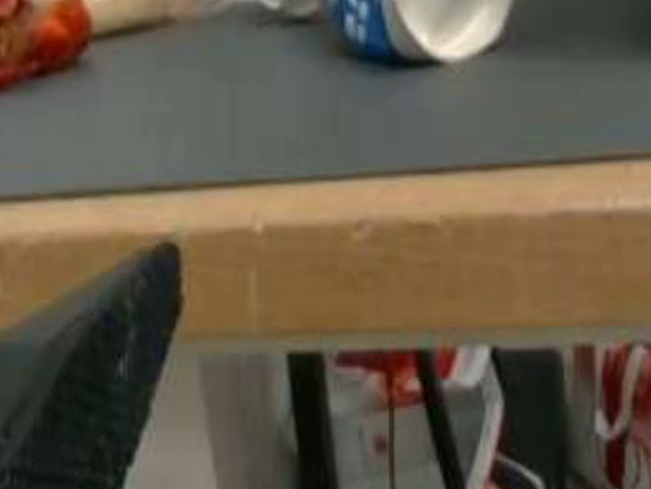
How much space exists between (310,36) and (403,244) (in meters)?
0.25

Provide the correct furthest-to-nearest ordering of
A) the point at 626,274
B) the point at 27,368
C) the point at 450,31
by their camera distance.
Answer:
the point at 450,31
the point at 626,274
the point at 27,368

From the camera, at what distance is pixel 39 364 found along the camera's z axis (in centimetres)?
9.3

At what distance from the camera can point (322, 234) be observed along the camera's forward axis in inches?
7.79

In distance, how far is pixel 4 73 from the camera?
39.7 cm

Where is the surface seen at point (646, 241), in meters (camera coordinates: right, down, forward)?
(0.073, -0.001, 0.177)

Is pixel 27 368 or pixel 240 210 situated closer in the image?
pixel 27 368

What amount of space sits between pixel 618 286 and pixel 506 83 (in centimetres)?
11.1

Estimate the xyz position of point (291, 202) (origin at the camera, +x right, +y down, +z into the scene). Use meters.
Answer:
(-0.008, -0.008, 0.211)

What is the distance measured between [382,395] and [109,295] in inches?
45.27

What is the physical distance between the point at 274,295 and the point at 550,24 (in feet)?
0.73

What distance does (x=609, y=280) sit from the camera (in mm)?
182

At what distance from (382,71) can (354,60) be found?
0.104 ft

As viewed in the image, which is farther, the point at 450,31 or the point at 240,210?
the point at 450,31

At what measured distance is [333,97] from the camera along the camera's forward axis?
30.0cm

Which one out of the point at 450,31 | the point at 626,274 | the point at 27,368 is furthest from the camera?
the point at 450,31

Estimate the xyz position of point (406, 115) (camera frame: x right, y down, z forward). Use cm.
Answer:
(2.7, -3.1, 26.3)

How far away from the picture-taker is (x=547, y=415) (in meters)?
1.43

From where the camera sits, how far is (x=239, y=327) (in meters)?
0.21

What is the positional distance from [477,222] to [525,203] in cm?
1.2

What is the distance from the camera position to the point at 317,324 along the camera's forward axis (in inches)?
7.98

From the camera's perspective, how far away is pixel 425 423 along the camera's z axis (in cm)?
122.7
